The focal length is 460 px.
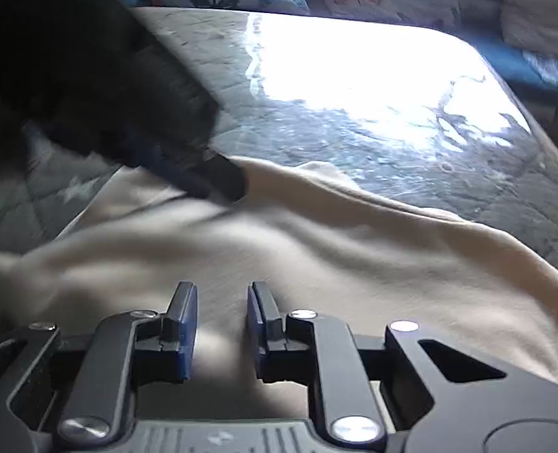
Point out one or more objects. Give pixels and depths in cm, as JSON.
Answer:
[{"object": "mattress", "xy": [375, 100], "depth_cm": 38.4}, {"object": "garment", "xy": [344, 244], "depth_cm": 20.8}]

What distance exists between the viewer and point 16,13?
4.19 inches

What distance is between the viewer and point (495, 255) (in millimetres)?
203

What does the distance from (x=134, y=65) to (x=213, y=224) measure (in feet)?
0.298

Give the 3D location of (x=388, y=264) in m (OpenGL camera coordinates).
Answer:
(0.049, -0.017, -0.201)

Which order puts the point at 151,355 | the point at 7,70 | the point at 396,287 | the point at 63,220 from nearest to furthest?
the point at 151,355
the point at 7,70
the point at 396,287
the point at 63,220

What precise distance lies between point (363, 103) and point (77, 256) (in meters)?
0.281

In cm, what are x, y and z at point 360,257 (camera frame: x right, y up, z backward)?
(3.6, -1.4, -20.3)

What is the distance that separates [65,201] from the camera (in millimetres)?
239

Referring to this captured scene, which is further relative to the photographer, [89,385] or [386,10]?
[386,10]

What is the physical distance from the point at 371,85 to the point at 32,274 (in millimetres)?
342

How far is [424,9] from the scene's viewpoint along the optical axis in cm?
169.3

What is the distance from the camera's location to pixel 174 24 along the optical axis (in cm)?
49.7

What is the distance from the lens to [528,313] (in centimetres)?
18.1

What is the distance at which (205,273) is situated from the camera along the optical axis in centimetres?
16.8

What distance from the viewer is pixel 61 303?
0.147m

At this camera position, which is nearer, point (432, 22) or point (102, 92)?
point (102, 92)

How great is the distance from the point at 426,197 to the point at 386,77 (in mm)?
184
